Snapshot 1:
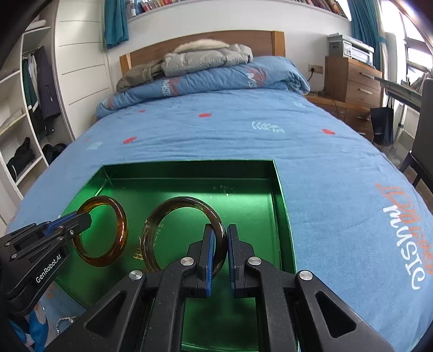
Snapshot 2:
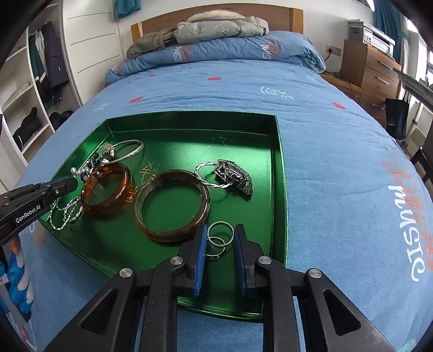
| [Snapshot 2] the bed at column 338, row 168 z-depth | 17.8 centimeters |
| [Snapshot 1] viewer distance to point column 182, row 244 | 16.9 centimeters |
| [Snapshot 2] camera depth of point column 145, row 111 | 32.8 centimeters |
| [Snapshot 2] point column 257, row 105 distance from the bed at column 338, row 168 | 20.7 centimeters |
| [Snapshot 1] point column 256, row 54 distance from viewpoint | 110.6 centimeters |
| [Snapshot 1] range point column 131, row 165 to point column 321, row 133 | 45.6 centimeters |
